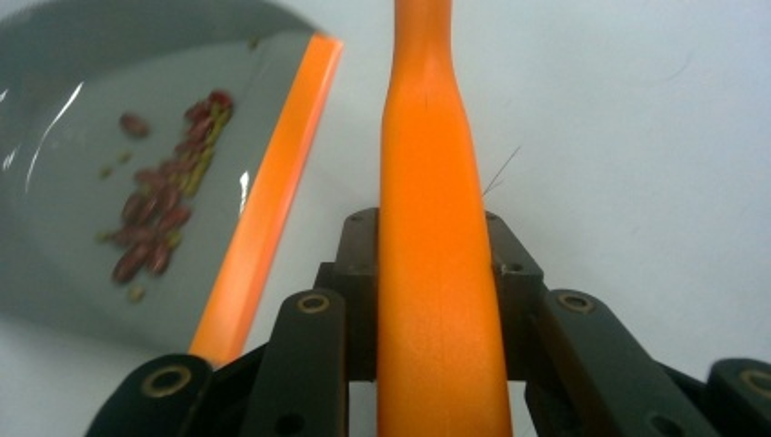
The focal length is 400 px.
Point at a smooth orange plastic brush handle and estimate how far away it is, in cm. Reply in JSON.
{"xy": [442, 394], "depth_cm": 6.5}
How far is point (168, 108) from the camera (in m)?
0.205
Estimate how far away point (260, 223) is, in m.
0.169
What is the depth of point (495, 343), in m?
0.071
